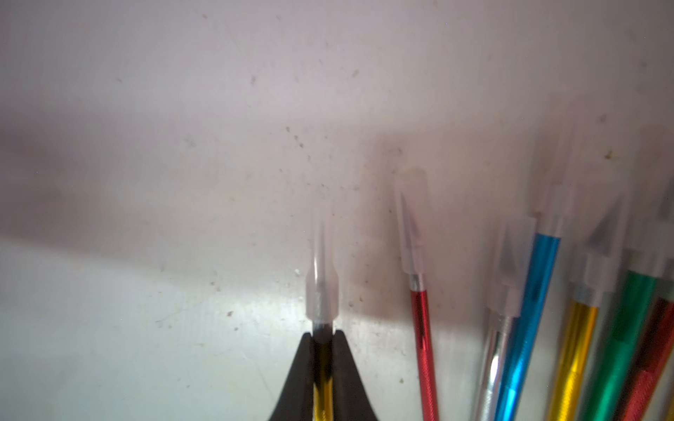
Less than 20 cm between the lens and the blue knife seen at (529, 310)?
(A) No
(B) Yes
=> B
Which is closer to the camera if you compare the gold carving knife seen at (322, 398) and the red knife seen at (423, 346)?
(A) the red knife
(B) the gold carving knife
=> B
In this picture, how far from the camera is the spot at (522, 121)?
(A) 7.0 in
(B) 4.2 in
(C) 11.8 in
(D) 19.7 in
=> B
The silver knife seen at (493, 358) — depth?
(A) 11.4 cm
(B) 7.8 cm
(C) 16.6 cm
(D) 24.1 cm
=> A
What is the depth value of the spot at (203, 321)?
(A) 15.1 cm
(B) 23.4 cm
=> A
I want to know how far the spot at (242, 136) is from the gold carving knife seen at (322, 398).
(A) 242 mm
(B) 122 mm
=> B
